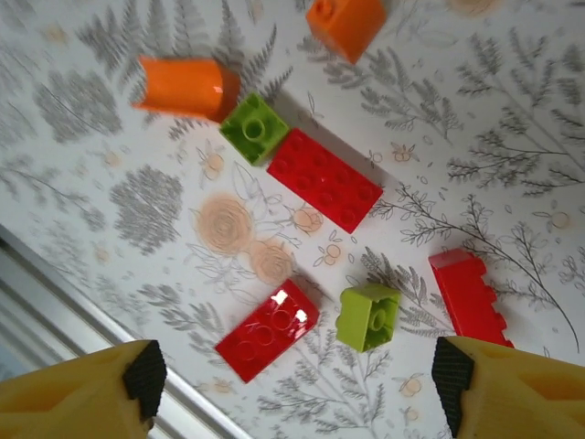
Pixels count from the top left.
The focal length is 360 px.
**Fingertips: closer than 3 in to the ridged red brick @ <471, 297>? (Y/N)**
N

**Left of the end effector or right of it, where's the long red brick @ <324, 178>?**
right

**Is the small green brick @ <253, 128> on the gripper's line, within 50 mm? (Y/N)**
Y

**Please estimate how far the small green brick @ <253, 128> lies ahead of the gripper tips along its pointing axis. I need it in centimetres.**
approximately 14.5 cm

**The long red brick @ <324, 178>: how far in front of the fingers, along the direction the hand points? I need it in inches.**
approximately 5.0 in

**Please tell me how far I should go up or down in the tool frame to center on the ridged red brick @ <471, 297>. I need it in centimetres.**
4.4 cm down

